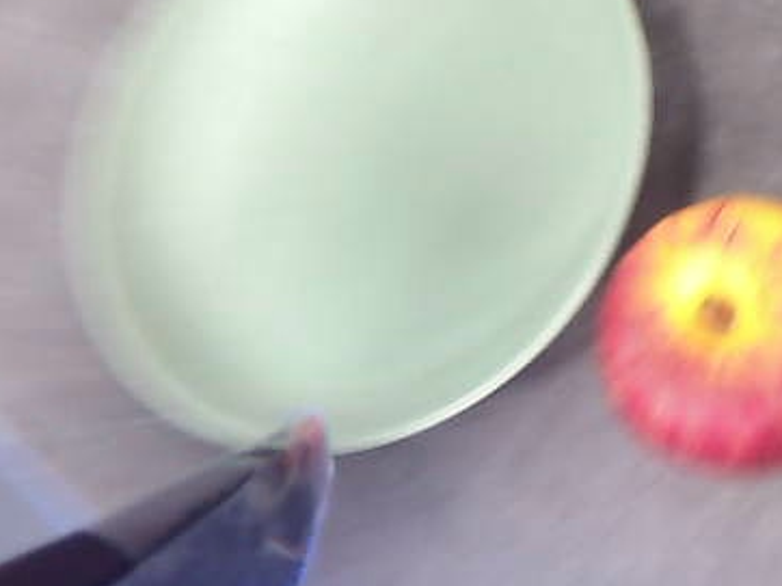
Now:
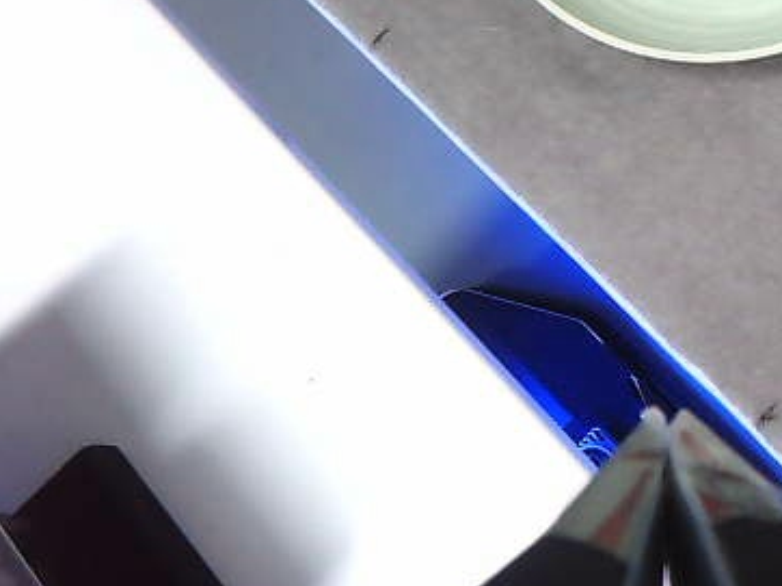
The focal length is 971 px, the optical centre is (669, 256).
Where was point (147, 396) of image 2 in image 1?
out of view
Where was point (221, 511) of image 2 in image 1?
out of view
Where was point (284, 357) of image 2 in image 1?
out of view
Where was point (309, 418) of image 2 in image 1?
out of view
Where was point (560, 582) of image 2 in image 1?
on the gripper
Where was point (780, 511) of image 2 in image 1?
on the gripper
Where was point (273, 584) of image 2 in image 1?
out of view
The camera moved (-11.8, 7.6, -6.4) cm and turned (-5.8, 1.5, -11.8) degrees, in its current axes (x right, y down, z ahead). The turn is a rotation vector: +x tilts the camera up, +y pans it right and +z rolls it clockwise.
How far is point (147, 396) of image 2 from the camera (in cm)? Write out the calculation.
In image 1: out of view, so can't triangulate
Estimated depth ≈ 38.5 cm
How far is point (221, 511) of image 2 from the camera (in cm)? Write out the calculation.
In image 1: out of view, so can't triangulate
Estimated depth ≈ 37.1 cm
